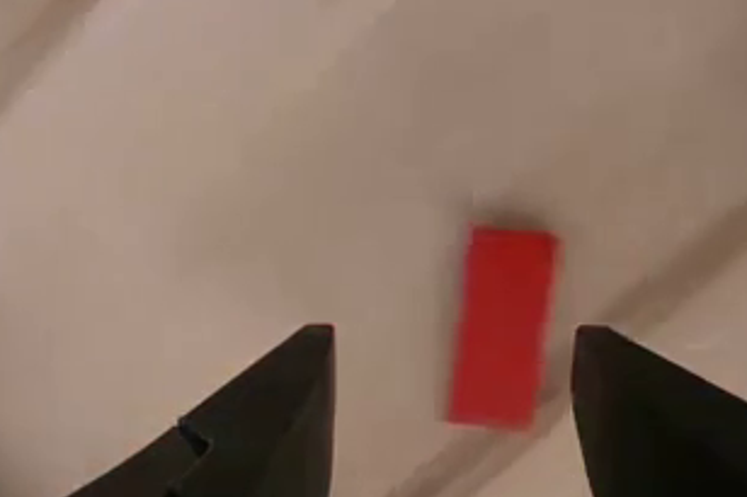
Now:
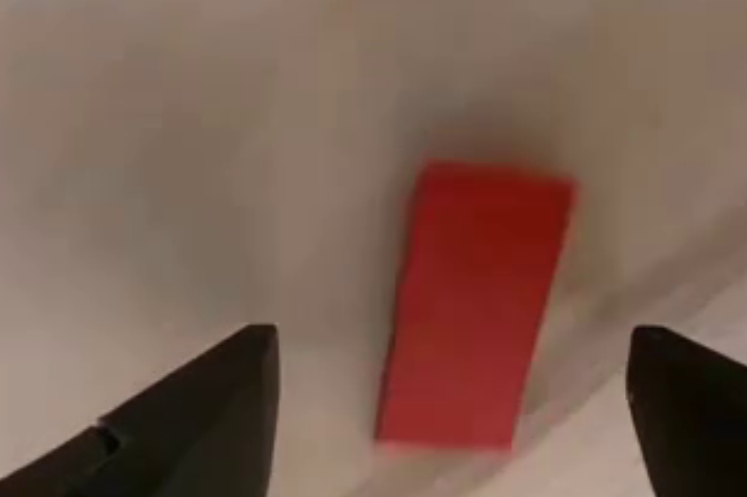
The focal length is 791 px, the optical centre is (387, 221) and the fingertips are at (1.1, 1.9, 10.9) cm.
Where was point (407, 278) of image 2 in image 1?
[461, 304]
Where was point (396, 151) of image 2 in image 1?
[453, 220]
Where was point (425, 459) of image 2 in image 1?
[481, 435]
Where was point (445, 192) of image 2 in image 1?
[482, 246]
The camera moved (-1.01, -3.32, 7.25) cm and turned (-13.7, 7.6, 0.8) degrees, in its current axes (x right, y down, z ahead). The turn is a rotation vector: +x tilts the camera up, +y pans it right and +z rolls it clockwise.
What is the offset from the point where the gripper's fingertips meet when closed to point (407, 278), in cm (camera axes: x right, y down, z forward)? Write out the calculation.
Match in image 1: (461, 304)
Lens distortion: small
Without the rotation = (461, 304) rotated by (13.7, -7.6, -0.8) degrees = (355, 113)
Disparity in y = 113 − 278 = -165 px
Pixels from centre = 113 − 221 = -108 px
Depth = (focal length × move down − pixels from centre × move ahead) ÷ disparity = (791 × (-3.32) − (-108) × 7.25) ÷ (-165) = (-2626.12 − (-783)) ÷ (-165) = -1843.12 ÷ (-165) = 11.2 cm
Right of the camera = (x − centre x) × depth ÷ focal length = (407 − 387) × 11.2 ÷ 791 = 0.3 cm
Down from the camera = (y − centre y) × depth ÷ focal length = (278 − 221) × 11.2 ÷ 791 = 0.8 cm
Offset = (right, down, depth) − fingertips = (0.3, 0.8, 11.2) − (1.1, 1.9, 10.9) = (-0.8, -1.1, 0.3) cm
Between the fingers? maybe
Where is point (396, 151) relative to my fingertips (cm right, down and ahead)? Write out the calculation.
Match in image 1: (453, 220)
Lens distortion: small
Without the rotation = (453, 220) rotated by (13.7, -7.6, -0.8) degrees = (346, 27)
Disparity in y = 27 − 151 = -124 px
Pixels from centre = 27 − 221 = -194 px
Depth = (focal length × move down − pixels from centre × move ahead) ÷ disparity = (791 × (-3.32) − (-194) × 7.25) ÷ (-124) = (-2626.12 − (-1406.5)) ÷ (-124) = -1219.62 ÷ (-124) = 9.8 cm
Right of the camera = (x − centre x) × depth ÷ focal length = (396 − 387) × 9.8 ÷ 791 = 0.1 cm
Down from the camera = (y − centre y) × depth ÷ focal length = (151 − 221) × 9.8 ÷ 791 = -0.9 cm
Offset = (right, down, depth) − fingertips = (0.1, -0.9, 9.8) − (1.1, 1.9, 10.9) = (-1.0, -2.8, -1.1) cm
Between the fingers? no
